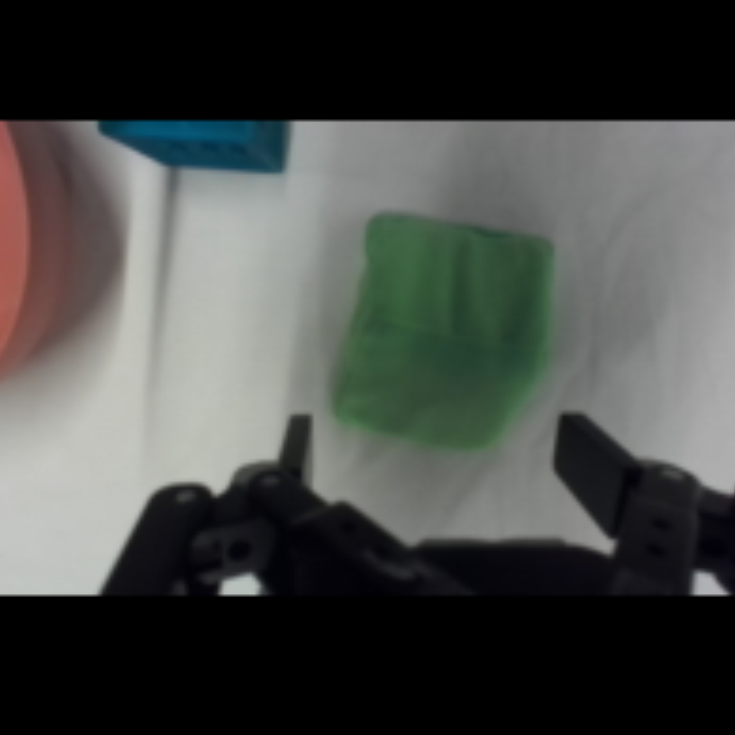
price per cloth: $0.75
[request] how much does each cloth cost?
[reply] $0.75
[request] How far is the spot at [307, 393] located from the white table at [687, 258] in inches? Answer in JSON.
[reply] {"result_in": 7.3}
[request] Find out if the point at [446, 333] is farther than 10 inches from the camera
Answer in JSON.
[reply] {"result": false}
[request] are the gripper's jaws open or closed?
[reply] they're open, with a wide gap between them.
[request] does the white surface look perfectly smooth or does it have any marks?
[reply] it has soft wrinkles and creases in it.
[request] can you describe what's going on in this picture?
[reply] a black robot gripper is open over a white, slightly wrinkled surface with a piece of green cloth on it. part of a blue object shows at the top, and a rounded reddish-orange object is cut off at the left edge. the view is a bit blurry.
